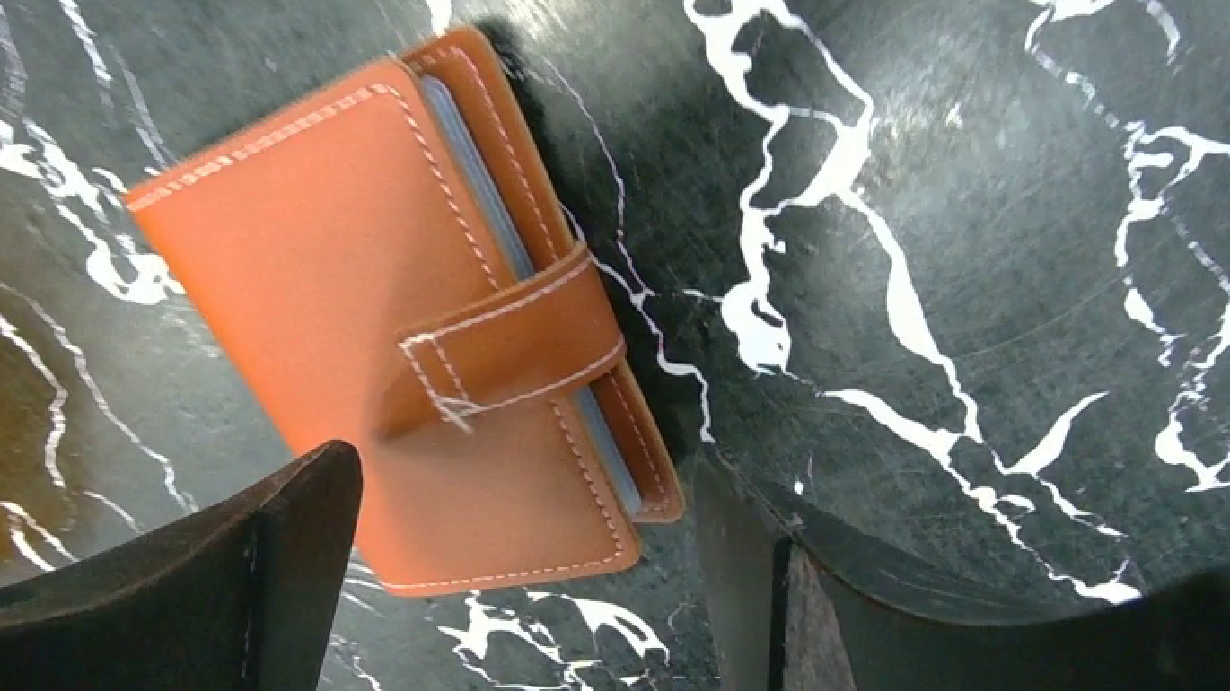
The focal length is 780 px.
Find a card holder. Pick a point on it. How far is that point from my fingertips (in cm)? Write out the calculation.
Where the fingertips would meet: pixel (520, 459), depth ≈ 14.9 cm
Card holder: pixel (424, 341), depth ≈ 14.0 cm
Ahead = object depth - fingertip depth = 14.0 - 14.9 = -0.9 cm
Right of the fingertips ≈ -1.7 cm
Down from the fingertips ≈ -2.2 cm
Total distance = √(ahead² + right² + down²) = √((-0.9)² + (-1.7)² + (-2.2)²) = 2.9 cm
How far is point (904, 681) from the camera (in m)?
0.061
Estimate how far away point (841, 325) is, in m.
0.152
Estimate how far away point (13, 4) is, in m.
0.148
